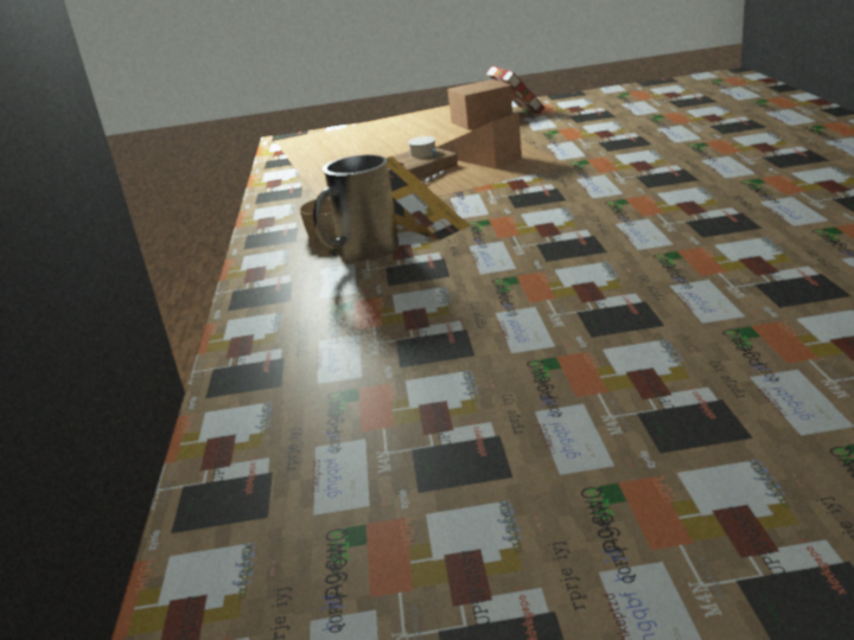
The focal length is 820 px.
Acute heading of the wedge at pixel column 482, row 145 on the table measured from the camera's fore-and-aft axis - 36°
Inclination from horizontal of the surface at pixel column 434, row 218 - 28°
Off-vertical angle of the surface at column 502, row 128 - 0°
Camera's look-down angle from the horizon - 28°
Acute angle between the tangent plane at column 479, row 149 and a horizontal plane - 90°
